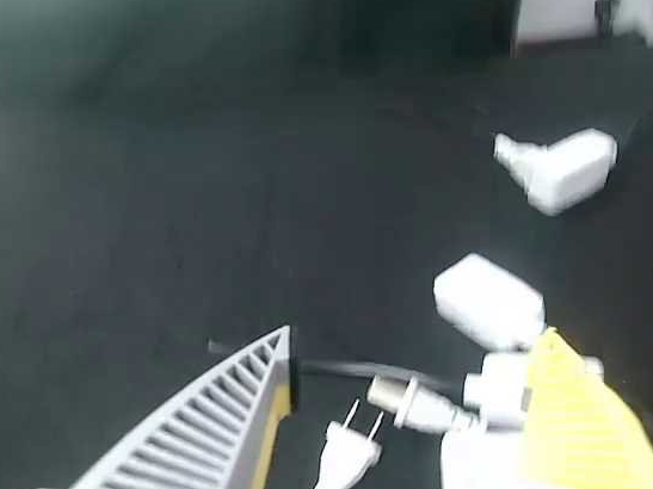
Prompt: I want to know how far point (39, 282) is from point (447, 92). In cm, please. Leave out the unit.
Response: 29.4

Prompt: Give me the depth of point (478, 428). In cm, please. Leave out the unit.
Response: 22.6

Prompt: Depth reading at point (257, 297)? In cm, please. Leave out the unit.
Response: 29.4

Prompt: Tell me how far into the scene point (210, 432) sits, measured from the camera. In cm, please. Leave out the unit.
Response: 9.0

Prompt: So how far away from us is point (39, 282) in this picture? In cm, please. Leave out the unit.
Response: 32.0

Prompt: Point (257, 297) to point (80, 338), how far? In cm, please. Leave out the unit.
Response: 9.7

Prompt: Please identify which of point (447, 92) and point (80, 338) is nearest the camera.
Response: point (80, 338)

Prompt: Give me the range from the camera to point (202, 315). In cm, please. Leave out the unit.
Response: 29.1

